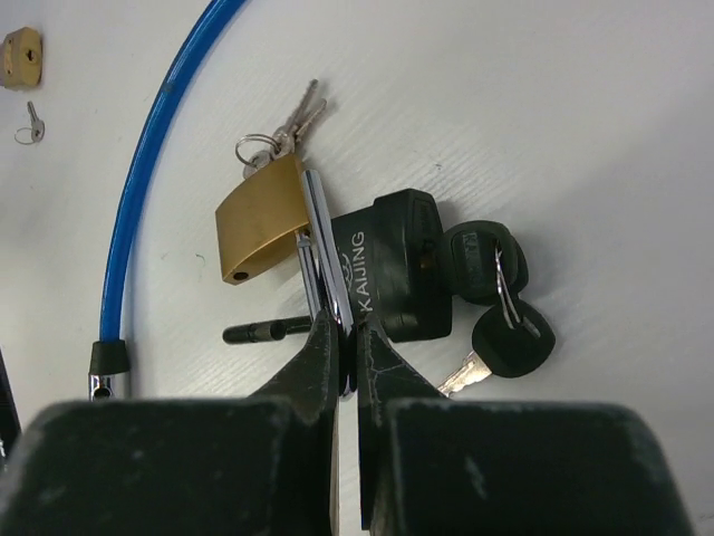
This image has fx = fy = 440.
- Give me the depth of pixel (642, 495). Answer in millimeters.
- ~31mm
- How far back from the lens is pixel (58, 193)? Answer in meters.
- ~0.364m
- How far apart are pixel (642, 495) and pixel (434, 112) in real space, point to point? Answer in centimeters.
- ~17.4cm
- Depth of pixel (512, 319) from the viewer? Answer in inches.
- ~6.0in
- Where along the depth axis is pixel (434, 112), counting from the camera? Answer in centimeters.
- ~18.3cm
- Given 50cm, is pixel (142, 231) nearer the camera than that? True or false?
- true
